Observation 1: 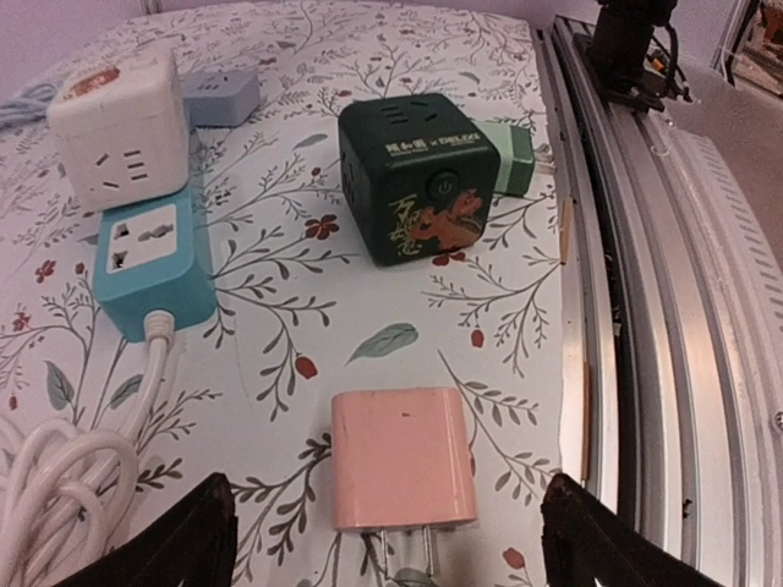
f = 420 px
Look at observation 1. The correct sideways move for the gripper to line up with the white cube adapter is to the left.
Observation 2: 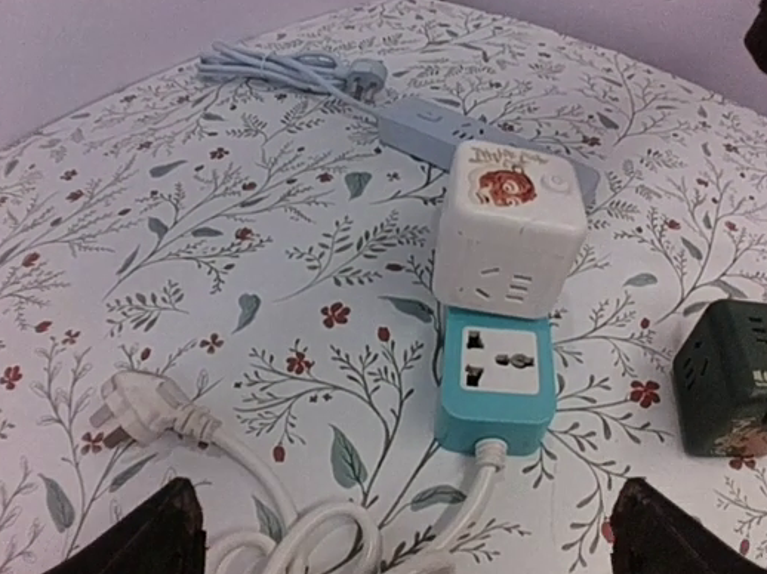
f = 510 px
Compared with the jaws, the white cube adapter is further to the right in the image.
